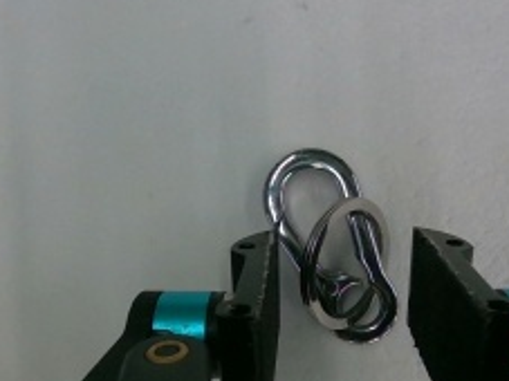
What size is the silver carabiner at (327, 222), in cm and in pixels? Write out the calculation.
Actual size: about 5.1 cm
Edge pixels: (297, 151), (375, 336)
Apparent size = sqrt((375 - 297)^2 + (336 - 151)^2) = 201 px
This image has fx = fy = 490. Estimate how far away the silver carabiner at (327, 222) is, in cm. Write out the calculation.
Depth = focal length * actual size / apparent size = 490 * 5.1 / 201 = 12.4 cm
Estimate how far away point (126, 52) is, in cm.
12.4
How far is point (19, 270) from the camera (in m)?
0.123
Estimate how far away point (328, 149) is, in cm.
12.4
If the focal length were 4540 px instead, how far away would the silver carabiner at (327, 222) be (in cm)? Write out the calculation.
Depth = focal length * actual size / apparent size = 4540 * 5.1 / 201 = 115.2 cm
